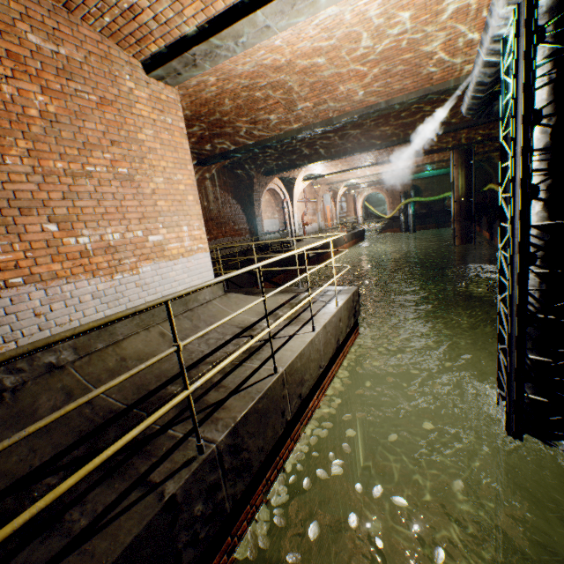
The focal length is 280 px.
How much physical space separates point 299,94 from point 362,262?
24.1 meters

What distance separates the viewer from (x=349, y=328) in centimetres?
598

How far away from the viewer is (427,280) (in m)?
25.9

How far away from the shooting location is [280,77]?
6102 millimetres

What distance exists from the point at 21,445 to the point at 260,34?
5410 millimetres

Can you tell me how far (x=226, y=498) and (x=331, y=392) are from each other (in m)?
2.72

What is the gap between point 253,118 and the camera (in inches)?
312

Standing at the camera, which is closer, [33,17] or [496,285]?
[33,17]

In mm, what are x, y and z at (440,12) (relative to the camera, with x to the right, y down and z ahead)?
(2656, -4520, 4734)

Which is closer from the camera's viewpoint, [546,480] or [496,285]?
[546,480]

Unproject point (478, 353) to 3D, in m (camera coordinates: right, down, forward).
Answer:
(8.58, 3.13, 12.29)

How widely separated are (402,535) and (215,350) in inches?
224

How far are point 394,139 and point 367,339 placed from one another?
30.4ft

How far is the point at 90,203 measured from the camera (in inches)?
146

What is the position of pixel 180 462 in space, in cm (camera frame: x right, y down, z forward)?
(-80, 142, 221)

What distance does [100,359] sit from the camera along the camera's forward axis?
3.47 meters

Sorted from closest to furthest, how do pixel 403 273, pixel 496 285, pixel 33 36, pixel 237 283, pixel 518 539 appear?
pixel 33 36 → pixel 518 539 → pixel 237 283 → pixel 496 285 → pixel 403 273

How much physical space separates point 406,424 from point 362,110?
9448 mm

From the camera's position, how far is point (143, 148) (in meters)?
4.41

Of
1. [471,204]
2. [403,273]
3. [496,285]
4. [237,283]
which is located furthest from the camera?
[403,273]

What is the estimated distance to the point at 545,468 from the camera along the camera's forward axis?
10.9 feet

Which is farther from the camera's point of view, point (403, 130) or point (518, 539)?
point (403, 130)

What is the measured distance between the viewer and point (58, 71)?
3432mm
